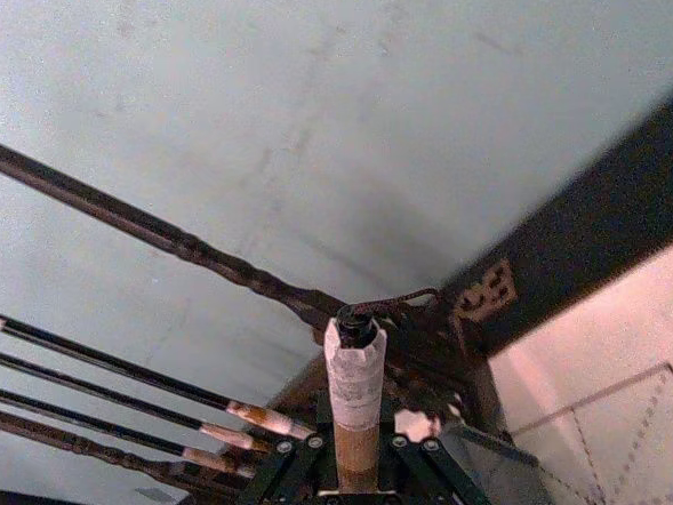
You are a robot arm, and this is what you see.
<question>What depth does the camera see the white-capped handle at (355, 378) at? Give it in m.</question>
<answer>0.118m</answer>
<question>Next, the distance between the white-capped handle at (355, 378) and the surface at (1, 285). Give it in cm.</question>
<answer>44.5cm</answer>
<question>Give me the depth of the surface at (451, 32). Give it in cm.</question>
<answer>25.2cm</answer>
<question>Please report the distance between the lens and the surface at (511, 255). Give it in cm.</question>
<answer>32.7cm</answer>
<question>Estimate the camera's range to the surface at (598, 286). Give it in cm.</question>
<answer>24.7cm</answer>
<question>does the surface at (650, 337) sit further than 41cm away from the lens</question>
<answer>no</answer>
